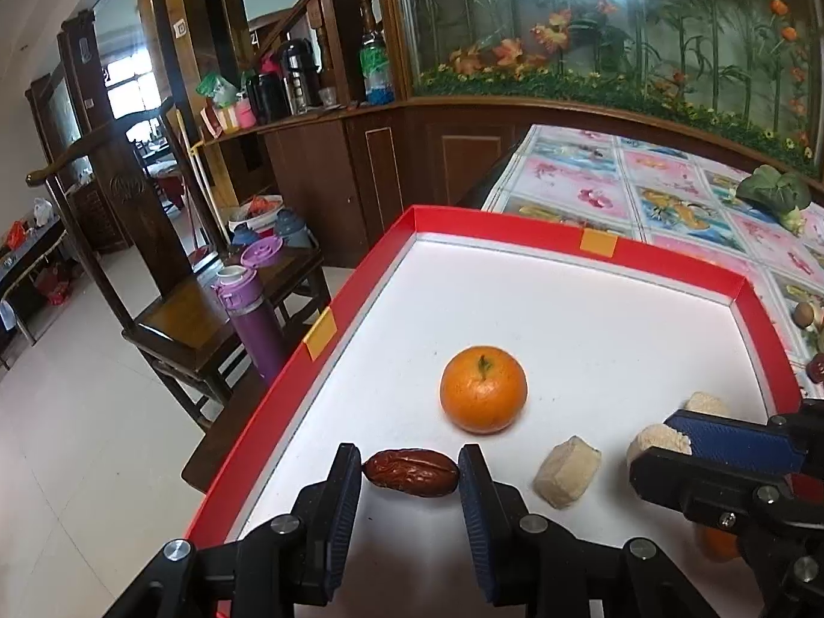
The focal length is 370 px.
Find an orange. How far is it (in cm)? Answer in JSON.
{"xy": [483, 388], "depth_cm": 13.4}
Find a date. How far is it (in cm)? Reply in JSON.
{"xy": [409, 472], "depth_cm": 11.4}
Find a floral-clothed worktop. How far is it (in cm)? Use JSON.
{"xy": [684, 179], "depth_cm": 39.2}
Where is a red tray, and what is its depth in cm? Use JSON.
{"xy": [533, 239], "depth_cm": 23.8}
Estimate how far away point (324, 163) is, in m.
1.322
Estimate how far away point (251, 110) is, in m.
1.205
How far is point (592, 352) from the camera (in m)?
0.179
